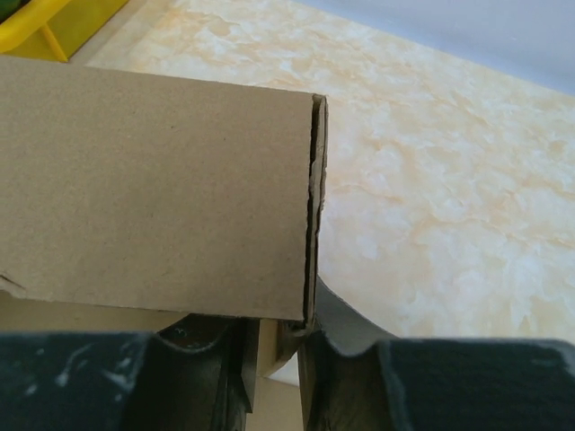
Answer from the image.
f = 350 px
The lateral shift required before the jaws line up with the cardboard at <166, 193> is 0.024 metres left.
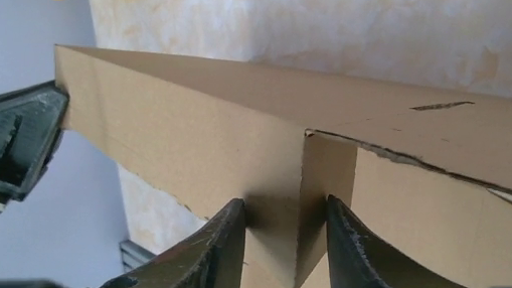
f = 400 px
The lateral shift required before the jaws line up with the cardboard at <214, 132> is 0.028 metres left.
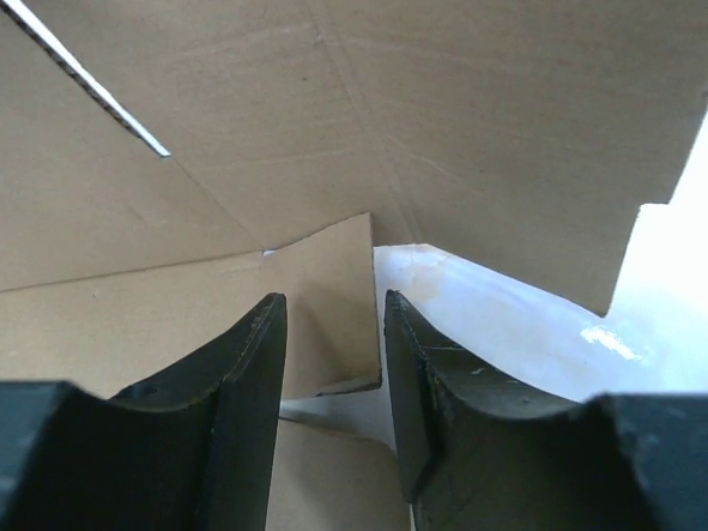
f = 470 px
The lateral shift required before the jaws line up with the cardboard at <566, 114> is 0.046 metres right.
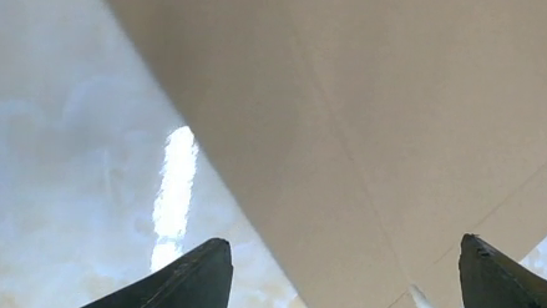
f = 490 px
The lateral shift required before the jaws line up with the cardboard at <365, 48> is 0.010 metres right.
